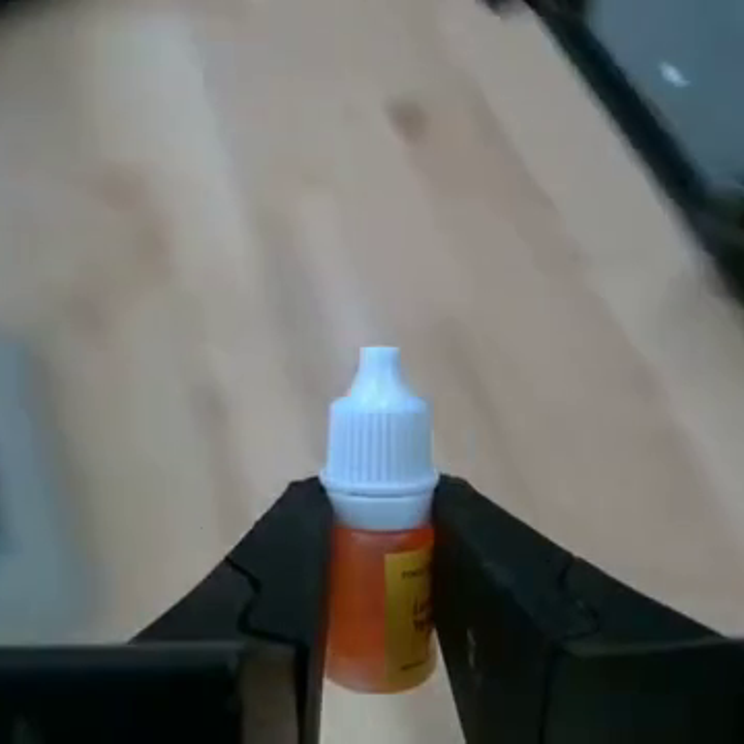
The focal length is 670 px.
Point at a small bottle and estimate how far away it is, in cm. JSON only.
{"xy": [377, 476], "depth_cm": 9.3}
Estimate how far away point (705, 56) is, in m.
0.33
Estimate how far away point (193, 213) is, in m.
0.37
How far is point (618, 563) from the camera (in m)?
0.25
